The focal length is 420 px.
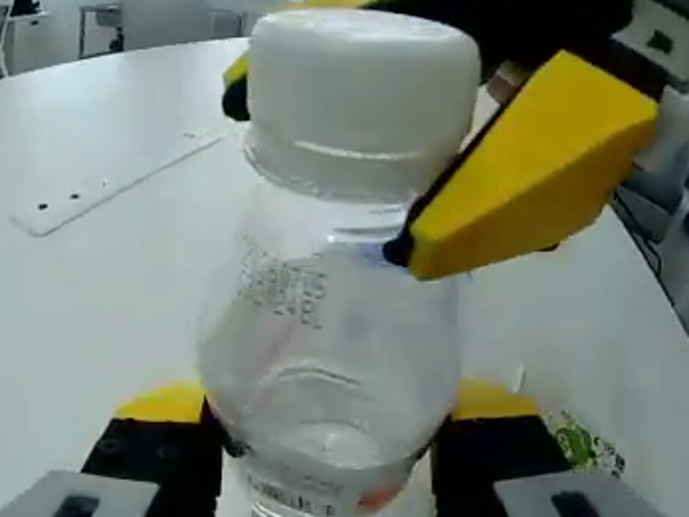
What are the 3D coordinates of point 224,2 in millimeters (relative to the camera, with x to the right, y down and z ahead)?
(-807, -1701, 2343)

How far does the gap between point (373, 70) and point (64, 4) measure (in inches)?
161.25

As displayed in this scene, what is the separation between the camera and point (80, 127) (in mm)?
447

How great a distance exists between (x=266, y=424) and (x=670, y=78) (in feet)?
0.395

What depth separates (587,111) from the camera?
5.3cm

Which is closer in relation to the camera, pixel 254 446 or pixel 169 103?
pixel 254 446

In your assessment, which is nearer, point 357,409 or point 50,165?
point 357,409

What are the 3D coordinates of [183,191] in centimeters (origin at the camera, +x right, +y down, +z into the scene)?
(-15.2, -6.1, 36.9)

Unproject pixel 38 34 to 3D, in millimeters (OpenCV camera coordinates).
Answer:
(-2318, -1596, 2166)

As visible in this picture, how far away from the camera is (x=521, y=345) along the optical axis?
0.908 feet

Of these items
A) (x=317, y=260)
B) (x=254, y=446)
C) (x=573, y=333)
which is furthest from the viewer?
(x=573, y=333)

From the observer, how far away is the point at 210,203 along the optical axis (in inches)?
14.21

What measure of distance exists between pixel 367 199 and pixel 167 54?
1.160m

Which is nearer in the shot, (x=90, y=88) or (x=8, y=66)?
(x=90, y=88)

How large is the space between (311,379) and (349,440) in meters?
0.017

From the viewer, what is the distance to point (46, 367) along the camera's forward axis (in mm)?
181

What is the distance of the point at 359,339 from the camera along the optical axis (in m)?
0.069

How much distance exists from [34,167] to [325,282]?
438mm

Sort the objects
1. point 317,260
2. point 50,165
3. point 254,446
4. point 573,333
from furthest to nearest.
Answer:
point 50,165
point 573,333
point 254,446
point 317,260

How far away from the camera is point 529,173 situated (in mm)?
51

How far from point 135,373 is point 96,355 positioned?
2.7 centimetres

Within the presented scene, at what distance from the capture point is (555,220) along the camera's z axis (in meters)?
0.060

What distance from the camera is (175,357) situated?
215 mm
